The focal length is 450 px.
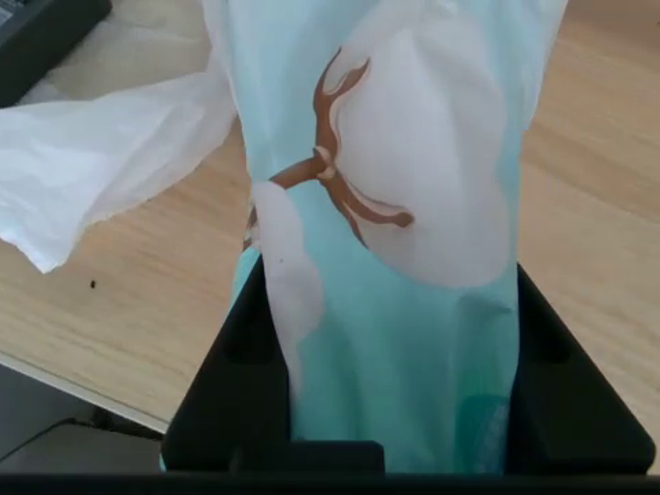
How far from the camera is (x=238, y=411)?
0.073m

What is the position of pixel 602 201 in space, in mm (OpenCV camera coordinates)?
(194, -33, 312)

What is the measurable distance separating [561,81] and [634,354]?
8.51 inches

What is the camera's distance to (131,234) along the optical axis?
26.3 cm

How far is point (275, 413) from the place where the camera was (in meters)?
0.073

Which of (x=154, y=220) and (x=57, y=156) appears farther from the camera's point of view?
(x=154, y=220)

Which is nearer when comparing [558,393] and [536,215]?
[558,393]

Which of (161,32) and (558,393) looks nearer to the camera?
(558,393)

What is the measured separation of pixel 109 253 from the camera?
25.9cm

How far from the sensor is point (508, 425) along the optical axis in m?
0.077

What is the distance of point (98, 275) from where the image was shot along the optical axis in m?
0.256

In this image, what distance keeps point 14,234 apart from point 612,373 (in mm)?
320

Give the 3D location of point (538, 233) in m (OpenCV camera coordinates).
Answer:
(0.140, -0.010, 0.297)

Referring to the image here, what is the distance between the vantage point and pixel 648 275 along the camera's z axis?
11.48 inches

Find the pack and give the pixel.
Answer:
[385,206]

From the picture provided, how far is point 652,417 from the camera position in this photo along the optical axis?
25.9 centimetres

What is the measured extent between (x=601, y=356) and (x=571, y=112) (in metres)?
0.190

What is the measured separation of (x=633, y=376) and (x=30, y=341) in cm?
34.6
